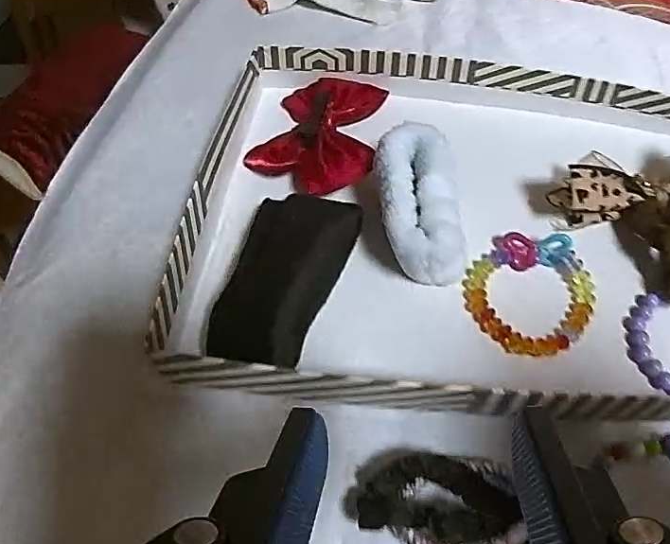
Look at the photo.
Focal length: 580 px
Find the distance between the surface at (129, 300) and the camera. Answer in a sentence.
Answer:
The image puts the surface at (129, 300) at a depth of 30.6cm.
Camera-to-surface at (578, 342) range? Answer in a sentence.
Answer:
Relative to the camera, the surface at (578, 342) sits at a depth of 28.0cm.
What depth would a depth sensor at the camera report for the surface at (576, 199)? Answer in a sentence.
Answer:
In camera coordinates, the surface at (576, 199) has a depth of 29.3cm.
